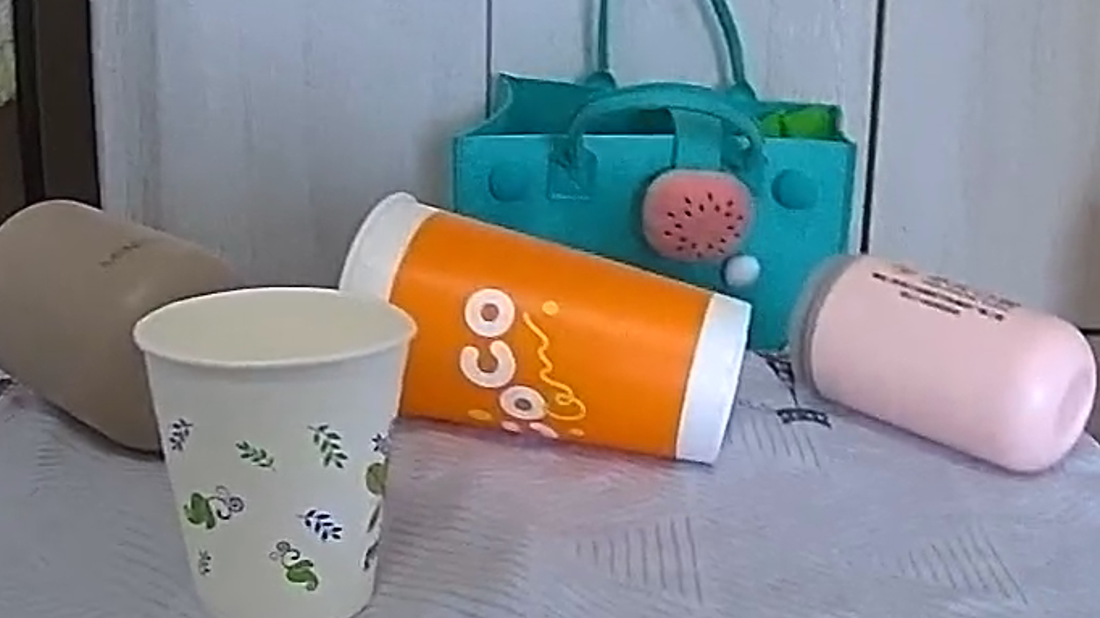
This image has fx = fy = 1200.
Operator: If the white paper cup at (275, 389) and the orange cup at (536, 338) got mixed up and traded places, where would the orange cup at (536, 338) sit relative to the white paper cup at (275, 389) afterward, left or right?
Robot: Left.
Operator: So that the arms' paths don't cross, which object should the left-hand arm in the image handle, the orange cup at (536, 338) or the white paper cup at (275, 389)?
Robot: The white paper cup.
